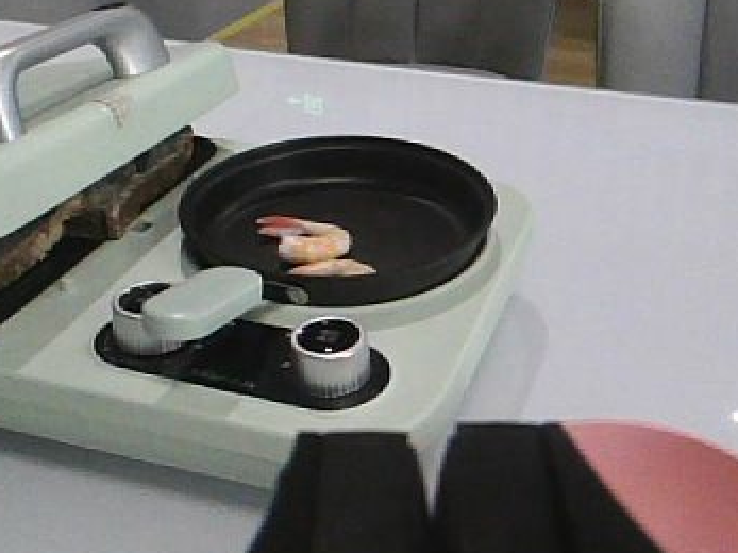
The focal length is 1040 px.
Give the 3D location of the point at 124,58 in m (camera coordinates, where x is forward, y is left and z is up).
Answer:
(0.545, 0.127, 0.113)

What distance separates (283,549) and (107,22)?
0.48 metres

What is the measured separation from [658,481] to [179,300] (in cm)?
20.3

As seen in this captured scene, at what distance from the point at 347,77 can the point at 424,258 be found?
0.43 m

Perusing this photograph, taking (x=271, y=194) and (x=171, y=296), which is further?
(x=271, y=194)

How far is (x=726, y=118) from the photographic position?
2.765ft

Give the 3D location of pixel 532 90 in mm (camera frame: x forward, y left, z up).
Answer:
(904, -143, 163)

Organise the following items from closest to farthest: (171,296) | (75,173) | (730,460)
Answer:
(730,460) < (171,296) < (75,173)

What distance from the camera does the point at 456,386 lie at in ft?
1.48

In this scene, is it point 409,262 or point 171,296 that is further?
point 409,262

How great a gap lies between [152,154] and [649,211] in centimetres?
33.1

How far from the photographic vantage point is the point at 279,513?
97mm

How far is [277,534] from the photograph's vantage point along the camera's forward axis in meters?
0.09

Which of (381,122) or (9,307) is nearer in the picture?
(9,307)

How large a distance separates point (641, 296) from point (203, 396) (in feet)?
0.95

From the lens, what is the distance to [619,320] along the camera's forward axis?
0.59m

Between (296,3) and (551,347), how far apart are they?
1.32 m

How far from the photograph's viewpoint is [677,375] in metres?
0.54

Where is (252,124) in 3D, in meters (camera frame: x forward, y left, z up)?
(0.842, 0.094, 0.123)

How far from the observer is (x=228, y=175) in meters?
0.58

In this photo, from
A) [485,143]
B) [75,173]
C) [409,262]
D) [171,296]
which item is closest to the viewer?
[171,296]

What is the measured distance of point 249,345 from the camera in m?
0.46

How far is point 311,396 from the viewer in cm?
43.1
